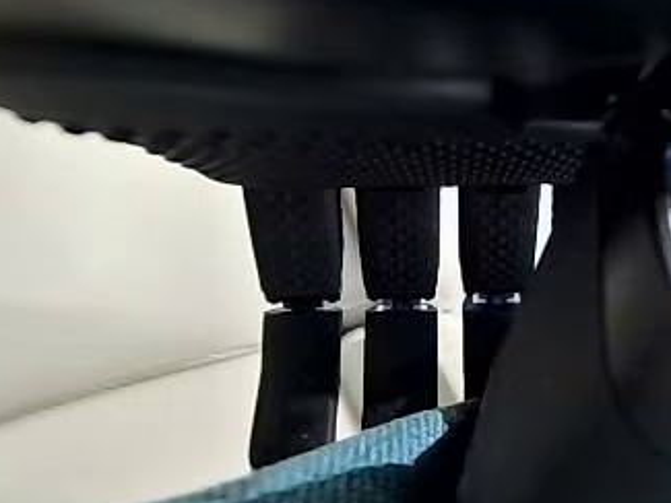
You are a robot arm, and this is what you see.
**Question:** the spot at pixel (335, 221) or the spot at pixel (574, 277) nearer to camera
**Answer:** spot at pixel (574, 277)

**Question:** Which lies at the greater depth: the spot at pixel (382, 361) or the spot at pixel (552, 238)?
**Answer:** spot at pixel (382, 361)

**Question:** Between the spot at pixel (294, 407) and the spot at pixel (552, 238), how far is it? (Unit: millimetres)
**Answer:** 83

**Question:** The spot at pixel (294, 407): less than 300 mm from camera?
**Answer:** yes

**Question:** Estimate the distance from the camera to the spot at pixel (257, 194). (Unit: millimetres)
**Answer:** 128

**Question:** What's the spatial distance between the spot at pixel (500, 287) and the spot at pixel (335, 221)? (Unit: millimetres)
**Answer:** 39

**Question:** From the camera's point of view, is the spot at pixel (500, 287) more than 300 mm away?
**Answer:** no

